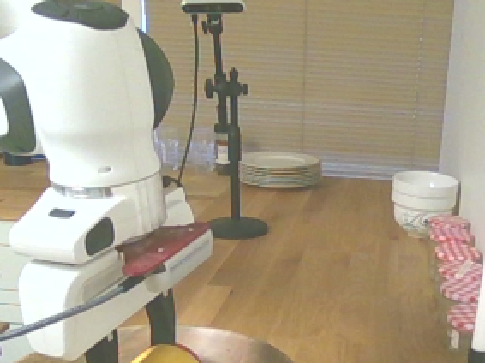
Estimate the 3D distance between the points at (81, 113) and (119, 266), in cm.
13.3
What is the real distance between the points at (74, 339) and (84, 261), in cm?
6.4
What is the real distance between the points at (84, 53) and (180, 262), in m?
0.223
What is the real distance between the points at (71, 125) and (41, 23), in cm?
7.3
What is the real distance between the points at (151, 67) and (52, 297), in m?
0.237
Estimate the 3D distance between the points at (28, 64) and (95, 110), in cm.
6.4
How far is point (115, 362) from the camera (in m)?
0.582
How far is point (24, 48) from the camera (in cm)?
50.0
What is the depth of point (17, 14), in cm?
67.2
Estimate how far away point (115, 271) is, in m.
0.559
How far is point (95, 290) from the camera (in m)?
0.535
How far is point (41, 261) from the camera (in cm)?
50.4
